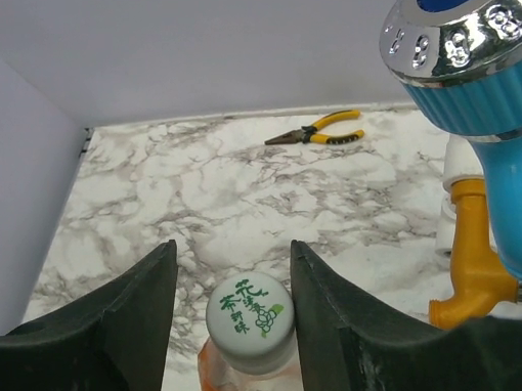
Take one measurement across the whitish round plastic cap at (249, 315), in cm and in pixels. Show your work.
Real size: about 3.2 cm
Edge pixels: (247, 272), (253, 373)
Size in pixels = sqrt((253 - 247)^2 + (373 - 272)^2) = 101 px
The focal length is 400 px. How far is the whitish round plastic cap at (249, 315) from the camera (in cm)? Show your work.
Depth = focal length * real size / size in pixels = 400 * 3.2 / 101 = 12.7 cm
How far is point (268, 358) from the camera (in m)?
0.121
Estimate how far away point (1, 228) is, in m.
0.715
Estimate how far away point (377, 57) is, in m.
0.586
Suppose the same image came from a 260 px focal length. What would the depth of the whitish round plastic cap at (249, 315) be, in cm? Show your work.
Depth = focal length * real size / size in pixels = 260 * 3.2 / 101 = 8.2 cm
